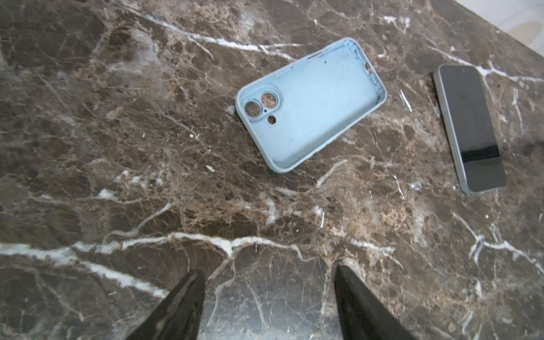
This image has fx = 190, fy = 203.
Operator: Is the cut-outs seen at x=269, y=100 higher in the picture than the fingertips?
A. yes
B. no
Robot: A.
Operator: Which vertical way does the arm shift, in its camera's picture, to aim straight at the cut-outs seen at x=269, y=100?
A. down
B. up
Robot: B.
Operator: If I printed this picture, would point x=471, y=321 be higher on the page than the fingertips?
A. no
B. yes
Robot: A.
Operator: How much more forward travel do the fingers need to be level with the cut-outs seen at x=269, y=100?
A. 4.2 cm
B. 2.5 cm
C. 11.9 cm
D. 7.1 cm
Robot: C.
